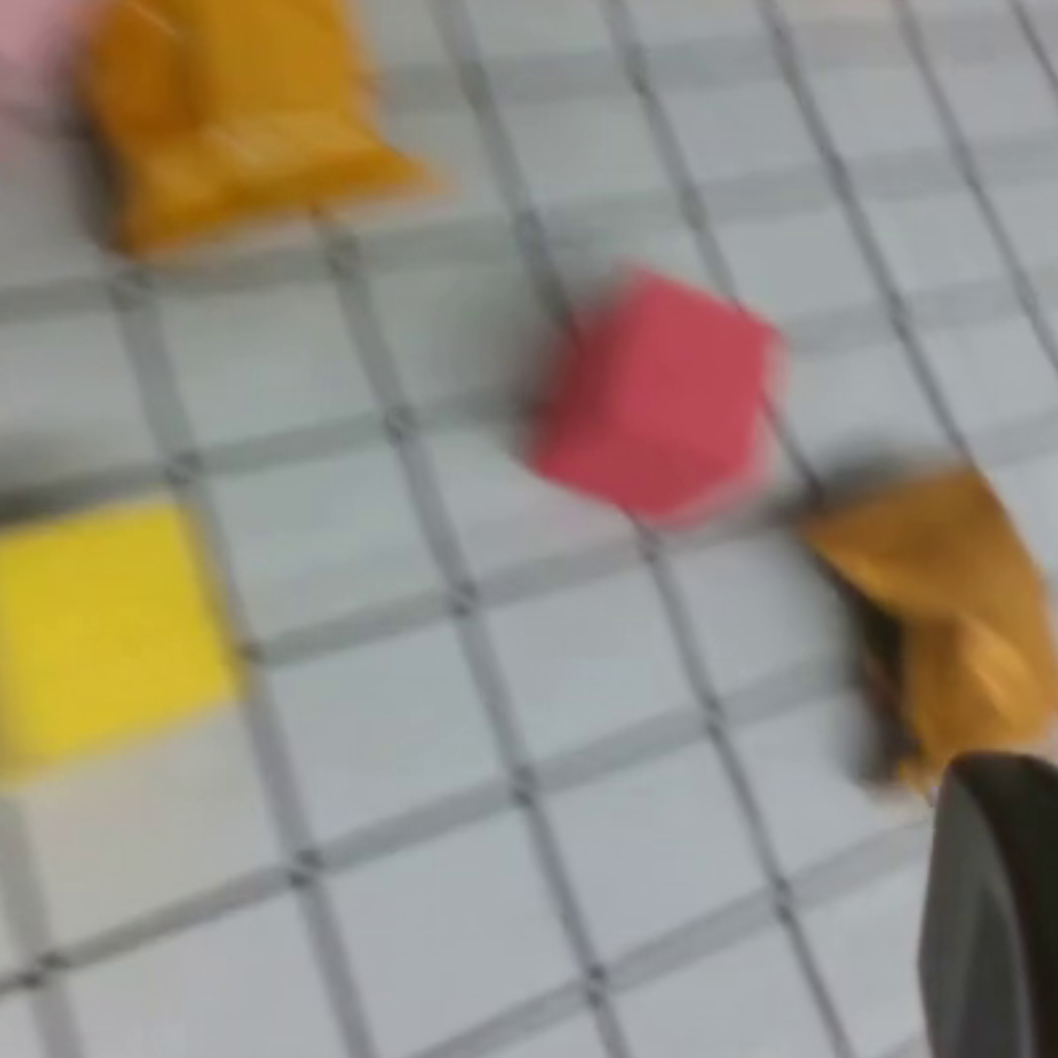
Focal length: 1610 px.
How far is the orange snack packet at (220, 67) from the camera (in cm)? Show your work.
Actual size ≈ 5.7 cm
Edges: (83, 103), (354, 32)
Size in pixels = √((354 − 83)² + (103 − 32)²) = 280 px
Distance from the camera = focal length × actual size / size in pixels = 1610 × 5.7 / 280 = 32.8 cm
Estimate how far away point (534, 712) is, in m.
0.32
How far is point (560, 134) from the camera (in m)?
0.38
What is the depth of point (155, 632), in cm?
25.8
